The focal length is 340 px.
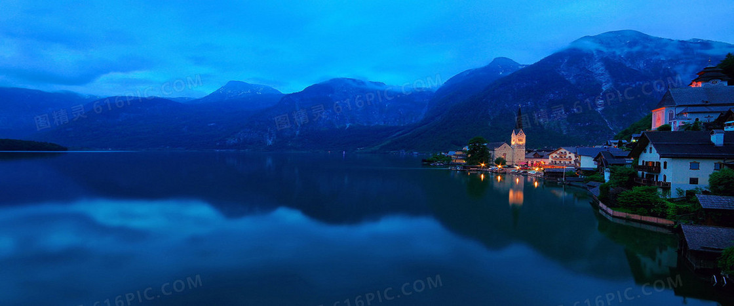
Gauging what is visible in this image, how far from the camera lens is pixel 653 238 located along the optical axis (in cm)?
2273

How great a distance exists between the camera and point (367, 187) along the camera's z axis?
51.3m

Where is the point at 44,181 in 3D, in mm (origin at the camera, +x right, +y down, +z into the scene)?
(-49724, 4442, 52125)

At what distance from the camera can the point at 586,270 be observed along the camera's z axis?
693 inches

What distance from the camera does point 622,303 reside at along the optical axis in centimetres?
1417

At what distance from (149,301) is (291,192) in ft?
103

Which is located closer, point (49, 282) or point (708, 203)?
point (49, 282)

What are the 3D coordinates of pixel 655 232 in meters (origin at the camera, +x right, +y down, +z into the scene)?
(20.54, 5.65, 24.12)

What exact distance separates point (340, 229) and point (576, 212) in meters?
22.9

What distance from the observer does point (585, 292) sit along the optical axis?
1503 centimetres

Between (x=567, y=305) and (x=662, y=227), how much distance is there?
17338 millimetres

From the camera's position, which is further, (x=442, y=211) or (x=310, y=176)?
(x=310, y=176)

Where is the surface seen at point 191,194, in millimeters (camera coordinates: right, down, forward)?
(-21697, 5191, 41875)

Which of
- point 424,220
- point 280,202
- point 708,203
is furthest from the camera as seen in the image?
point 280,202

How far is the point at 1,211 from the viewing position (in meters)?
30.7

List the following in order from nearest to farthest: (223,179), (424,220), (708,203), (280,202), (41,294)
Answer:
(41,294), (708,203), (424,220), (280,202), (223,179)

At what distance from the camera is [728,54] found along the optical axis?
55.5 metres

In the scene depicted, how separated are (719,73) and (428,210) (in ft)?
165

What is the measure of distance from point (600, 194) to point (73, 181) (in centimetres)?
7291

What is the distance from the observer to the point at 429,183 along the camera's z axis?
5653 cm

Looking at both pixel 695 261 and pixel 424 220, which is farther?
pixel 424 220

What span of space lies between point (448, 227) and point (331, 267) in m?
12.3

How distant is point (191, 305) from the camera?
1343cm
